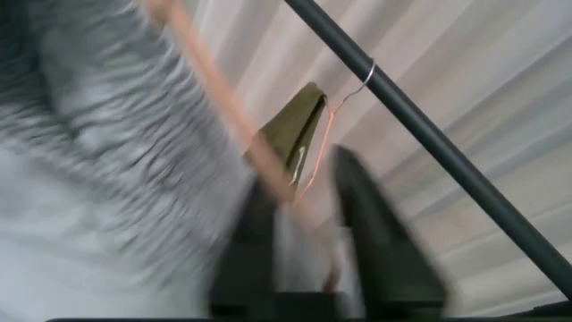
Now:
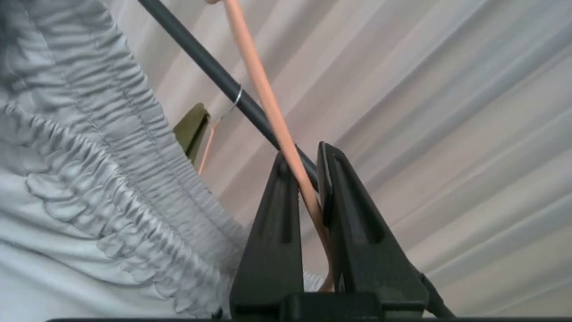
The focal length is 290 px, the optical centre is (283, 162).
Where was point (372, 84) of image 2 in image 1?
[512, 43]
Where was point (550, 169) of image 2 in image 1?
out of view
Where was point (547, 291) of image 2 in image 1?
out of view
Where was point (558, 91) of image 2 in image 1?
out of view
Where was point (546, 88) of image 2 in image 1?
out of view
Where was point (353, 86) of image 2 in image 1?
[484, 47]
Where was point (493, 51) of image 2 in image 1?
out of view
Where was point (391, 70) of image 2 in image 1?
[547, 21]
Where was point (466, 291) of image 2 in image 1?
out of view
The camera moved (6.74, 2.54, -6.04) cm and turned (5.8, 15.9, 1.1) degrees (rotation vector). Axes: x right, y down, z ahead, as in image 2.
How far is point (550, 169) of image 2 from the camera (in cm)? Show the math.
Same point in image 1: out of view, so can't triangulate
Depth ≈ 87.7 cm
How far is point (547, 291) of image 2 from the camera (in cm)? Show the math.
Same point in image 1: out of view, so can't triangulate
Depth ≈ 98.3 cm
